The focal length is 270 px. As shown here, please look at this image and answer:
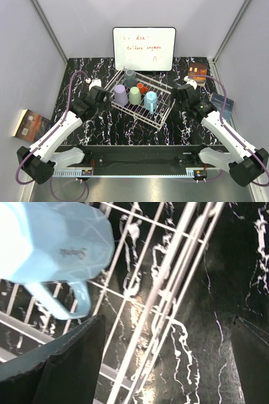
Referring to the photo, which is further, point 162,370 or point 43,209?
point 162,370

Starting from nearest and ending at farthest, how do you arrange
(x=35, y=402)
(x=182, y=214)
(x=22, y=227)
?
1. (x=35, y=402)
2. (x=22, y=227)
3. (x=182, y=214)

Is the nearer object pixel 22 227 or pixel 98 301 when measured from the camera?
pixel 22 227

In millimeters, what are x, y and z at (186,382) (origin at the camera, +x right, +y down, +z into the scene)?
(64, 96, 327)

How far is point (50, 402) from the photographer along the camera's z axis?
8.9cm

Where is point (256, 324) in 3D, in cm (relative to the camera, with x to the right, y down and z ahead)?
(13.6, 2.4, 28.8)

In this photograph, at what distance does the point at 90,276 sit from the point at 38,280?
67 millimetres

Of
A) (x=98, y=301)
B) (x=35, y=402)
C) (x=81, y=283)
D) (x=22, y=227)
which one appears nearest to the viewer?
(x=35, y=402)

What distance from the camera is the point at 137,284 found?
1.086 ft

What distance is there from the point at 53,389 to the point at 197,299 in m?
0.240

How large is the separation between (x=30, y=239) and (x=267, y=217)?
0.753ft

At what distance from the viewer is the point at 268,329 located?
11.19 inches

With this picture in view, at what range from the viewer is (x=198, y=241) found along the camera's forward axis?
0.970 feet

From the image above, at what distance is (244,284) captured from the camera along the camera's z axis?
0.940 ft

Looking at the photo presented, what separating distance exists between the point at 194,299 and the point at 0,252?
199mm

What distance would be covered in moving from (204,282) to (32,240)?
0.187 metres

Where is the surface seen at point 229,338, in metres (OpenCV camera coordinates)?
(0.109, 0.041, 0.301)

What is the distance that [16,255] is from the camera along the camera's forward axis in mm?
195

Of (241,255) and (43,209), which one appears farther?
(241,255)

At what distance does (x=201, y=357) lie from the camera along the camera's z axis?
1.038 feet

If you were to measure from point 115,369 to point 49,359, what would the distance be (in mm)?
275

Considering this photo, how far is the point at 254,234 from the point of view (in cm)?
27.5

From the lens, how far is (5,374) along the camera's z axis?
8.0cm
